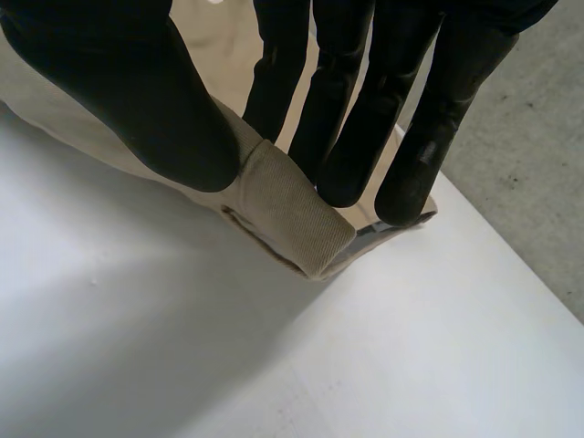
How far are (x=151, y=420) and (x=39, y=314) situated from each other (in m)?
0.065

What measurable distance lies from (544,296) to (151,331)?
584 millimetres

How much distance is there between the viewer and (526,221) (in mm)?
583

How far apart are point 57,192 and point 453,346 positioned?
316mm

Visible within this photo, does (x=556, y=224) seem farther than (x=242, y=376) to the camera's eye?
Yes

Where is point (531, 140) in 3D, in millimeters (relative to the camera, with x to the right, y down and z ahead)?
(383, -120, 562)

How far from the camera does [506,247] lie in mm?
584

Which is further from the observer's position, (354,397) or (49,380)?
(354,397)

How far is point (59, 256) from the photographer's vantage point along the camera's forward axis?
0.561ft

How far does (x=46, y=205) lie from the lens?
7.27 inches

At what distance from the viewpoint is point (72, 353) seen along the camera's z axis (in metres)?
0.149

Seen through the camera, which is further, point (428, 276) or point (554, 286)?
point (554, 286)

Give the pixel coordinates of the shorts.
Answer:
(292, 215)

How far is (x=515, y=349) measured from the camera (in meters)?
0.368

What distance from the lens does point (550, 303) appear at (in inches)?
20.93

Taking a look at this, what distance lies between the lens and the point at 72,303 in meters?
0.161

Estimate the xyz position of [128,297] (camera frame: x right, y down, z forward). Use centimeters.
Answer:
(-7.9, 4.0, 17.6)

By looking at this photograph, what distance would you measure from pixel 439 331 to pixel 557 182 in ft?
1.324
